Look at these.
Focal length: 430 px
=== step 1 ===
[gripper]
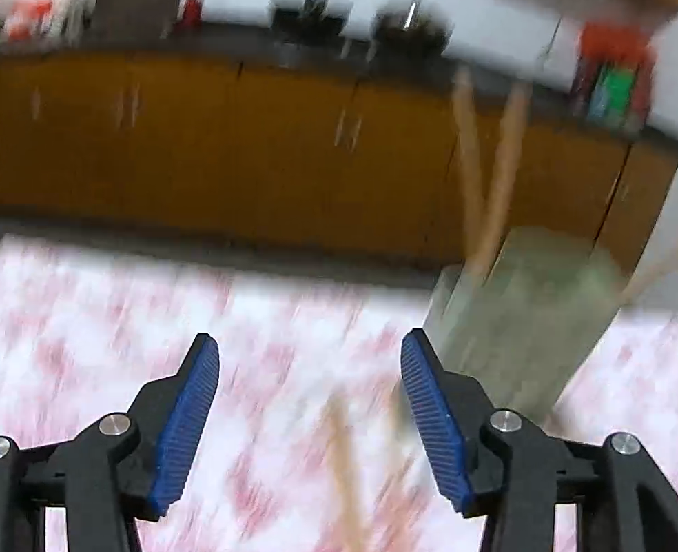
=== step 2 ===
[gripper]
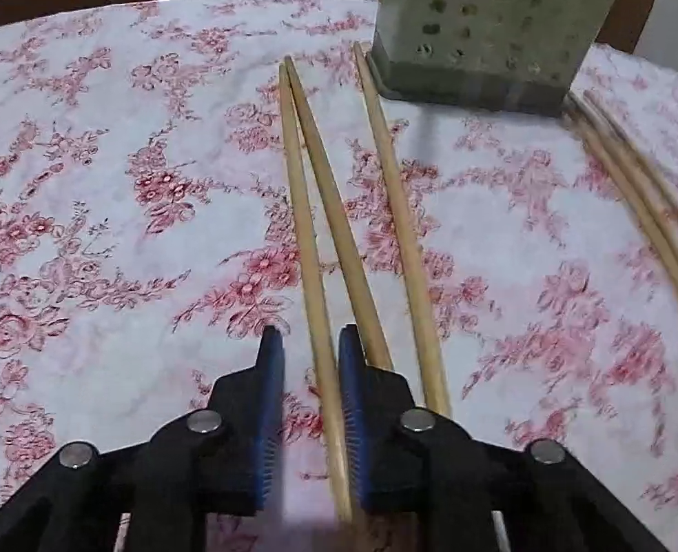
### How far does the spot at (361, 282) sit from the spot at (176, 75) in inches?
about 6.5 inches

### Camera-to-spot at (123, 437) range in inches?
about 4.2 inches

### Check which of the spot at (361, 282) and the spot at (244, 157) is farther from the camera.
the spot at (244, 157)

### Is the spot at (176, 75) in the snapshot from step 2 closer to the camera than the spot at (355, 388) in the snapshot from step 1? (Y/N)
Y

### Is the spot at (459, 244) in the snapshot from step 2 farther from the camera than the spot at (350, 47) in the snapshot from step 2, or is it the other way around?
the spot at (350, 47) in the snapshot from step 2

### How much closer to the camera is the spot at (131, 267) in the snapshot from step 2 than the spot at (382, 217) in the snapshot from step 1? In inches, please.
54.7 inches

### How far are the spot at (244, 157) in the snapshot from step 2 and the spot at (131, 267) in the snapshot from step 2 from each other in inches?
about 2.8 inches

